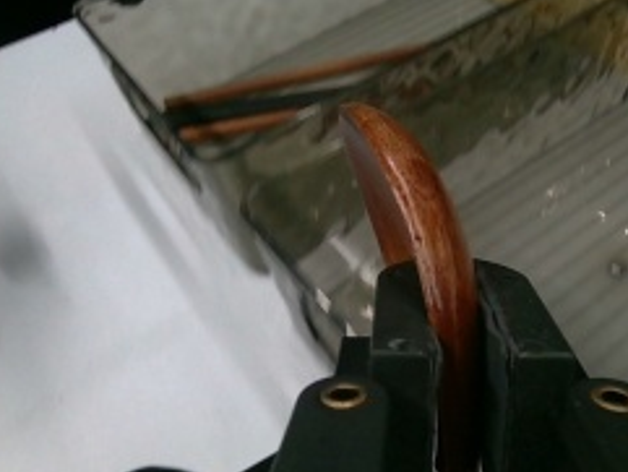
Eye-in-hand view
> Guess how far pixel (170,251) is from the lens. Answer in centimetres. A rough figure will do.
Looks like 30 cm.
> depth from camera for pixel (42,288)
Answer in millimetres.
Somewhere near 298 mm.
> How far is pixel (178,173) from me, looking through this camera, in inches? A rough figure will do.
I'd estimate 13 in.
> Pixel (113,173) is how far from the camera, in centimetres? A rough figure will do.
Pixel (113,173) sits about 34 cm away.
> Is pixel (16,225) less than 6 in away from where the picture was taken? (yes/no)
no
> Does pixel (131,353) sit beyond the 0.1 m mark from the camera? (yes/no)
yes
